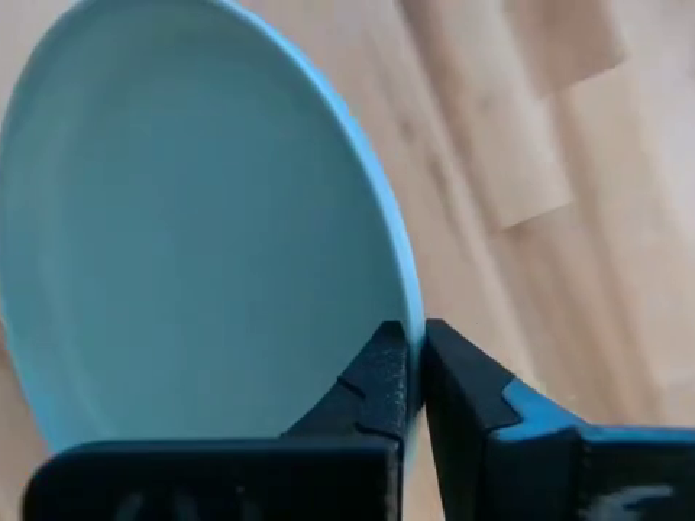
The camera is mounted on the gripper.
(1) Which lies at a shorter distance from the camera: the spot at (637, 265) or the spot at (97, 262)?
Solution: The spot at (97, 262)
(2) Which lies at a shorter distance from the camera: the spot at (587, 148) or the spot at (362, 390)?
Solution: The spot at (362, 390)
(3) Which lies at a shorter distance from the camera: the spot at (52, 130) or the spot at (603, 288)?
Solution: The spot at (52, 130)
(4) What depth would a depth sensor at the camera report for the spot at (51, 216)? Round it. Write numbers in words.
Solution: Sixteen centimetres
(5) If you measured straight from the spot at (603, 288) to the spot at (52, 130) with a ruler, what would you get? Round it. Write numbers in words.
Solution: Twenty-three centimetres
(6) Tell me the distance between the spot at (362, 390) and the spot at (587, 148). Round it. Write numbers in words.
Solution: Nineteen centimetres
